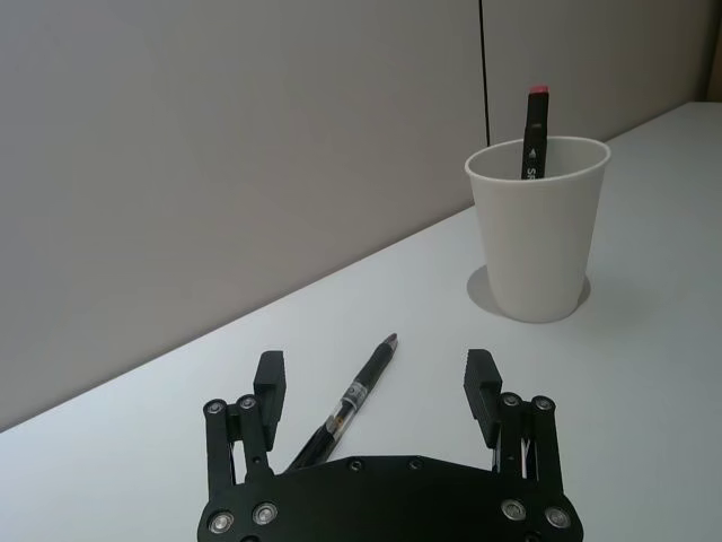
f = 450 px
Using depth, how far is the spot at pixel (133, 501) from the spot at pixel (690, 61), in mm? 889 mm.
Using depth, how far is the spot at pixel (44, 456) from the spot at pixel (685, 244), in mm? 513 mm.
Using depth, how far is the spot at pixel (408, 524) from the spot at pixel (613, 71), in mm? 665 mm.
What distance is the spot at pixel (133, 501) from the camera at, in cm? 25.5 cm.
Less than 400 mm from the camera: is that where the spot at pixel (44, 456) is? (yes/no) Yes.
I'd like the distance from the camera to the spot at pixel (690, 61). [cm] 67.3 cm.
